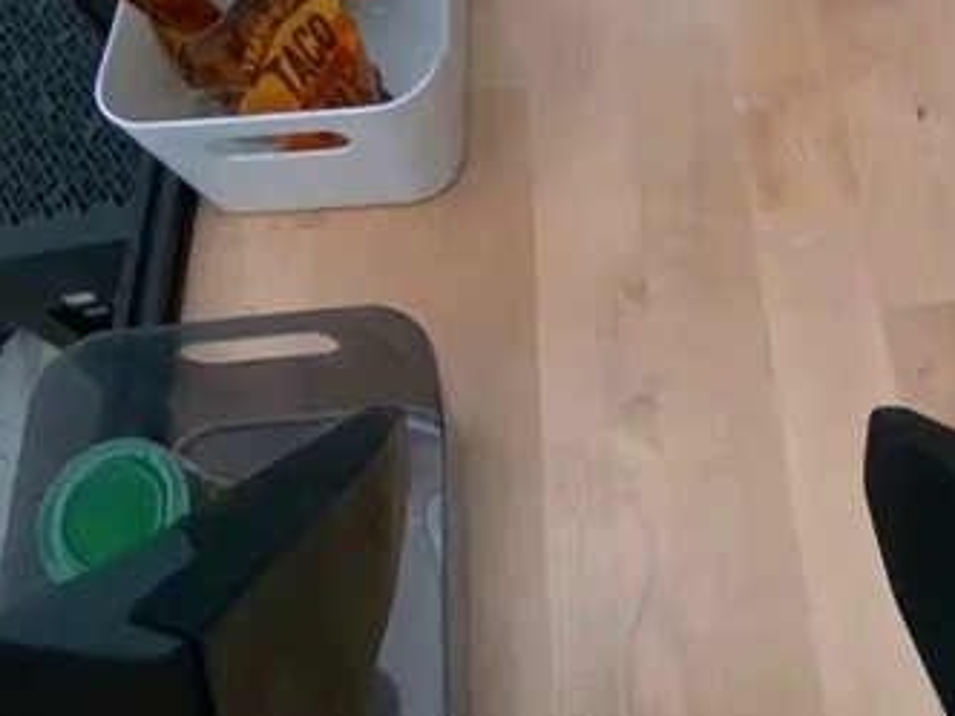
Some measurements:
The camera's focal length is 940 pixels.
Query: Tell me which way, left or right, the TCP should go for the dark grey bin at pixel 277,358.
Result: left
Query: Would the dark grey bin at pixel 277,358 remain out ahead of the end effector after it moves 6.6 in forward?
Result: yes
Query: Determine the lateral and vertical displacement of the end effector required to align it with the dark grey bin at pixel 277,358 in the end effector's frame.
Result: 4.4 in left; 3.1 in down
